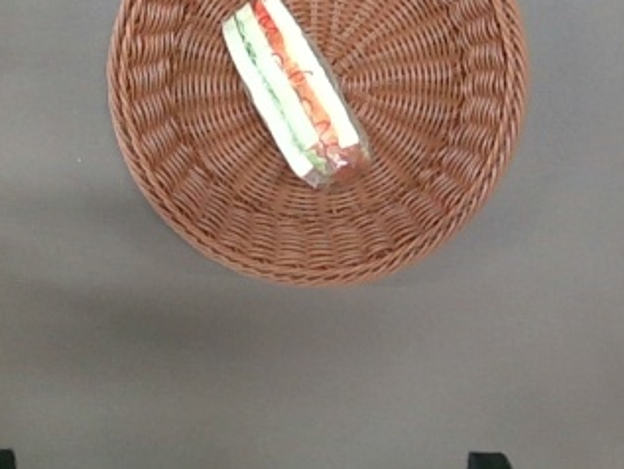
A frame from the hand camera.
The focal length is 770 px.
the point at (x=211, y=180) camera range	589 millimeters
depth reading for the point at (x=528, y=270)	631 millimeters
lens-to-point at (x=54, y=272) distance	623 millimeters
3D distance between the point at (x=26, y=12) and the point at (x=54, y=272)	206 millimeters
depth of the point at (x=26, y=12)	568 millimeters
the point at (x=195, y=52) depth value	566 millimeters
